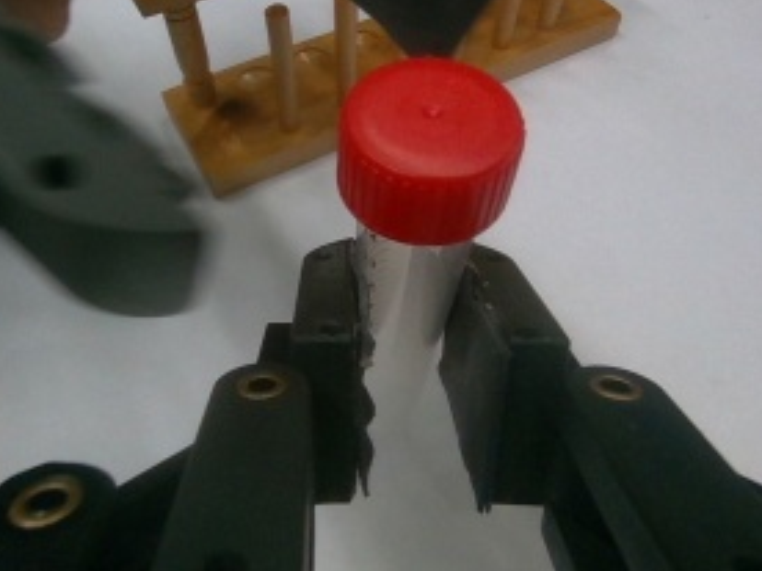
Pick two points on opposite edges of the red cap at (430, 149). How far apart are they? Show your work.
True span ≈ 1.8 cm
Endpoints: (426, 244), (435, 60)
Span in pixels = √((435 - 426)² + (244 - 60)²) = 184 px
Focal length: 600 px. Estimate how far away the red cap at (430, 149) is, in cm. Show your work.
Depth = focal length · true span / span in pixels = 600 · 1.8 / 184 = 5.9 cm
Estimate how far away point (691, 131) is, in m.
0.290
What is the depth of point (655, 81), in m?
0.312
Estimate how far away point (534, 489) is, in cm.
8.0
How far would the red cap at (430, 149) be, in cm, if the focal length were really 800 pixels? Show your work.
Depth = focal length · true span / span in pixels = 800 · 1.8 / 184 = 7.8 cm
